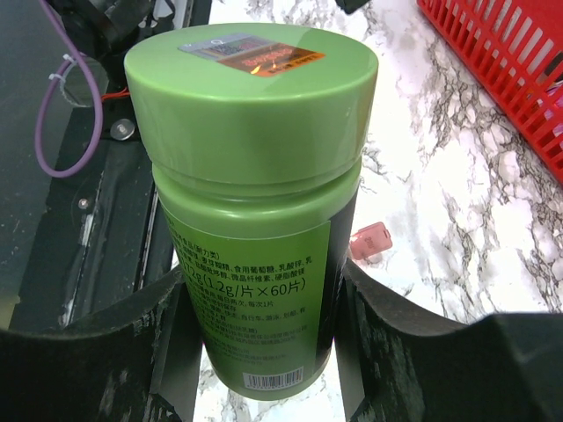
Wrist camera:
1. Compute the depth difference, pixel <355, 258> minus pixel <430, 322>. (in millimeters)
261 mm.
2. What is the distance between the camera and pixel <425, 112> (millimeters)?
412 mm.
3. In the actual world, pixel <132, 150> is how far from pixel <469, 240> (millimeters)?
394 mm.
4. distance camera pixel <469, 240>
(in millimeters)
354 mm.
